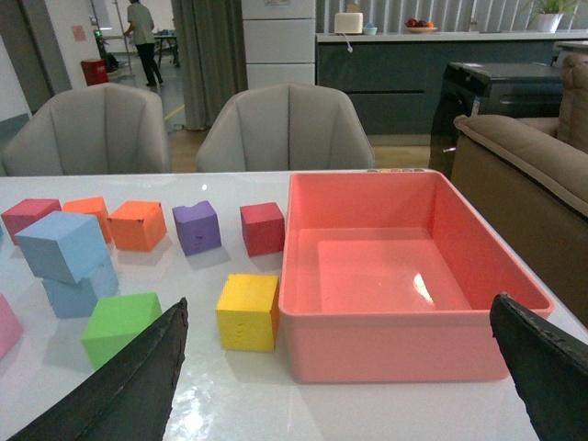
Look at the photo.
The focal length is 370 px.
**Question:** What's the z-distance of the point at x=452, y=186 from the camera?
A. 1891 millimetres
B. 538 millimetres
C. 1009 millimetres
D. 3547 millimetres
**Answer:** B.

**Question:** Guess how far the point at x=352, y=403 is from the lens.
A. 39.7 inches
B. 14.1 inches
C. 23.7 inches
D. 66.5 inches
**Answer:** B.

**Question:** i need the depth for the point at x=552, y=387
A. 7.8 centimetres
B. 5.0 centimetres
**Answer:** A.

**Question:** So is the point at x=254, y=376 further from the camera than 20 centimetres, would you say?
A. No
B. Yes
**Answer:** B.

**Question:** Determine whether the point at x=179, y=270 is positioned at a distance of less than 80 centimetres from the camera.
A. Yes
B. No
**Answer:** A.

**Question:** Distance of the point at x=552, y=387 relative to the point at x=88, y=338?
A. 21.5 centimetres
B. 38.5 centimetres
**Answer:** B.

